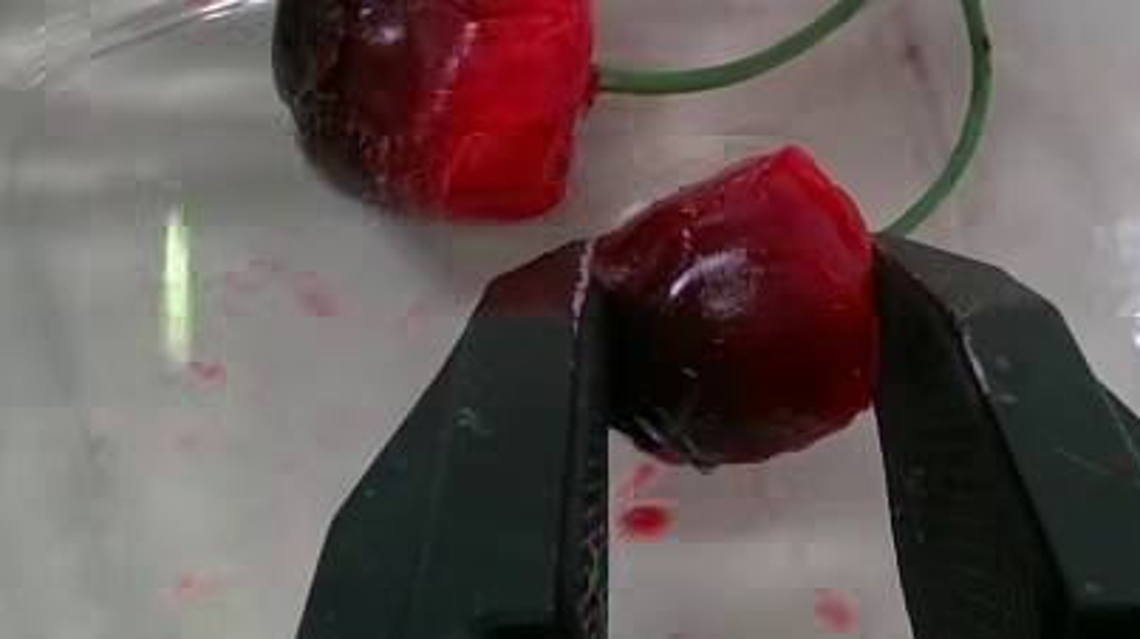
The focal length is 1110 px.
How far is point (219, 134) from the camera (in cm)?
12.1
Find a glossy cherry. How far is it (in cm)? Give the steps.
Position in the image: (719, 261)
Edge pixels: (721, 174), (760, 463)
Size in the image = √((760 - 721)² + (463 - 174)²) = 292 px
Physical size ≈ 2.5 cm
Distance from the camera = focal length × physical size / size in the image = 1110 × 2.5 / 292 = 9.5 cm
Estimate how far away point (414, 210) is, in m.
0.103
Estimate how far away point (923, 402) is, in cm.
8.2
